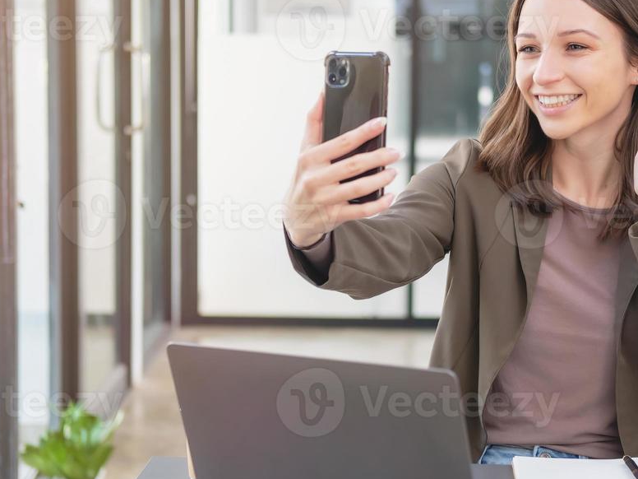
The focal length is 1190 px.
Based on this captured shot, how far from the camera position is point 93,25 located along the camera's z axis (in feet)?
12.8

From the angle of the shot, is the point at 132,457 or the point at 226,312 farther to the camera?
the point at 226,312

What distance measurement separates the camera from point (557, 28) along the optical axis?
67.5 inches

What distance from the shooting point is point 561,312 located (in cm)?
171

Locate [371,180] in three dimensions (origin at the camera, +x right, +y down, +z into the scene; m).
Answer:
(0.06, -0.07, 1.34)

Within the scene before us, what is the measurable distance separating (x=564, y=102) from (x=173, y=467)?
77 cm

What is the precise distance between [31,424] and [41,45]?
3.42 ft

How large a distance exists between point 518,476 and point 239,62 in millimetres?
4737

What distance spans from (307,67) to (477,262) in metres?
4.20

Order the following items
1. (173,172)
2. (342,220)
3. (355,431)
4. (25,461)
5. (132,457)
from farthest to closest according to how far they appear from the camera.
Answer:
(173,172), (132,457), (25,461), (342,220), (355,431)

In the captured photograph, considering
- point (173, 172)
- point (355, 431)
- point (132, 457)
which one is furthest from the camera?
point (173, 172)

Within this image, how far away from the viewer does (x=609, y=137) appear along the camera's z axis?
5.89 ft

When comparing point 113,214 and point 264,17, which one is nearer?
point 113,214

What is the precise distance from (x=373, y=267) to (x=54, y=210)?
2144 millimetres

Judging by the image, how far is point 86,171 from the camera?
12.5 ft

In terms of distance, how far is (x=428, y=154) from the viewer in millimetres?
5893

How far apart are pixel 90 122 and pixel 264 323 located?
2.36 meters

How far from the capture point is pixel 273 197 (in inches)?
236

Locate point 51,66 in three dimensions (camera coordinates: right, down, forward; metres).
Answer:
(-0.77, -0.50, 3.44)

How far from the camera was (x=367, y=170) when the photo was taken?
134cm

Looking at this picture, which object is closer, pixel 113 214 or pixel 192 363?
pixel 192 363

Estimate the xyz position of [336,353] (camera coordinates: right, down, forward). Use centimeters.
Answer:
(8, 52, 541)

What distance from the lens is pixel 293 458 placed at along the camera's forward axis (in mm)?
1083
